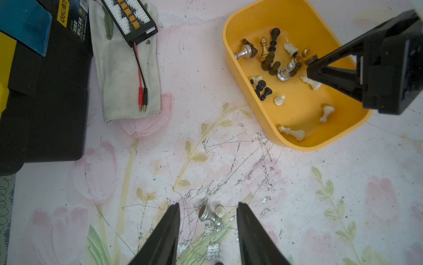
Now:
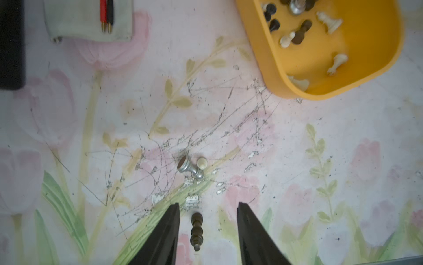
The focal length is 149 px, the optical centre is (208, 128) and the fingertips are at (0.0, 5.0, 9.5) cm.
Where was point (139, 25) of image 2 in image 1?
[165, 103]
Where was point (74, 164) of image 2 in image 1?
[113, 218]
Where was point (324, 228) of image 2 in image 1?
out of view
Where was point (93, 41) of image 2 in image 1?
[133, 118]
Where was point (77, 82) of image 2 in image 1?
[119, 149]
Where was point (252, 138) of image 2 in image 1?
[262, 184]
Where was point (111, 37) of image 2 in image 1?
[145, 114]
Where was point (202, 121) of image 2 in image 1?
[217, 172]
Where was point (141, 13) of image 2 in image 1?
[166, 94]
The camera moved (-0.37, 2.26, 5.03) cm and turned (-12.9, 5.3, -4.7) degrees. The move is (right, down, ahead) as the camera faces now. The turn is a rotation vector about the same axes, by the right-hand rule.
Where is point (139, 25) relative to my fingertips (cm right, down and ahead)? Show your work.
Same point in image 1: (165, 103)
Lens distortion: small, but non-square pixels can throw off triangulation
Depth ≈ 21.8 cm
Right of the camera ≈ -10.1 cm
Down from the camera ≈ -14.2 cm
Offset = (right, down, depth) - fingertips = (-10.1, -14.2, 21.8) - (0.0, 5.0, 9.5) = (-10.1, -19.2, 12.3) cm
Is that point where the fingertips would close? no
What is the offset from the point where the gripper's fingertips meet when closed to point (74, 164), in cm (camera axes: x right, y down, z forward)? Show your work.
Same point in image 1: (113, 218)
Lens distortion: small
Corrected for the turn = (113, 218) rotated by (12.9, -5.3, 4.7) degrees = (97, 173)
Shift in x = 97 - 74 = 23 px
Pixels from centre = 97 - 208 = -111 px
Depth = (focal length × move right - pixels from centre × move ahead) / shift = (149 × (-0.37) - (-111) × 5.03) / 23 = (-55.13 - (-558.33)) / 23 = 503.2 / 23 = 21.9 cm
Right of the camera ≈ -19.8 cm
Down from the camera ≈ 5.0 cm
Offset = (right, down, depth) - fingertips = (-19.8, 5.0, 21.9) - (0.0, 5.0, 9.5) = (-19.8, 0.0, 12.4) cm
Is that point where the fingertips would close? no
